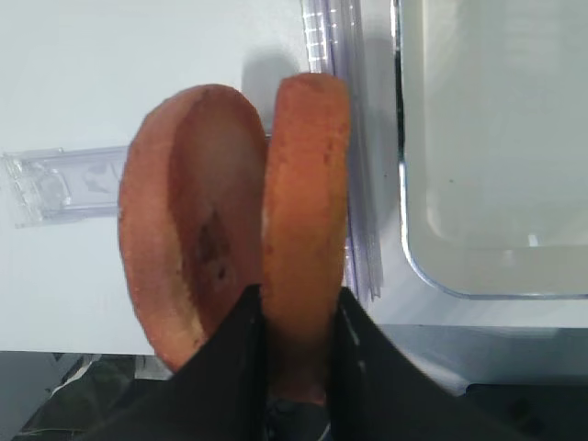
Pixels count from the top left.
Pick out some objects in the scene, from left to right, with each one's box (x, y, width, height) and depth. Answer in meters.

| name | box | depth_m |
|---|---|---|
| clear plastic tube | [0, 147, 128, 80] | 0.233 |
| clear plastic tube | [301, 0, 81, 304] | 0.175 |
| white tray | [396, 0, 192, 297] | 0.182 |

